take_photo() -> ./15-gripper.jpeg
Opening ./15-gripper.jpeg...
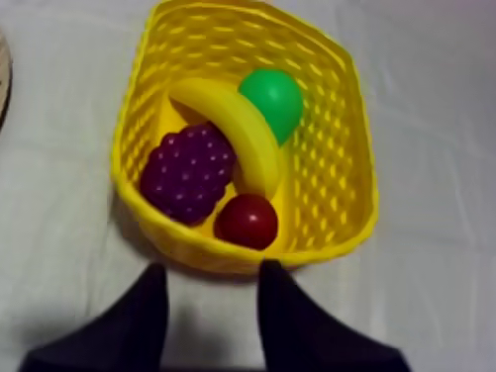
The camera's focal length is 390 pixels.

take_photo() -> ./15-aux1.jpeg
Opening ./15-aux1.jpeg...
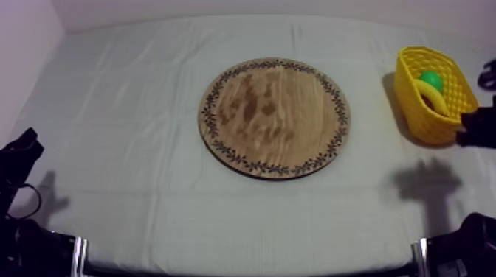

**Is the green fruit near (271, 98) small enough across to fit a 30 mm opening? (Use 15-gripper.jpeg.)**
No

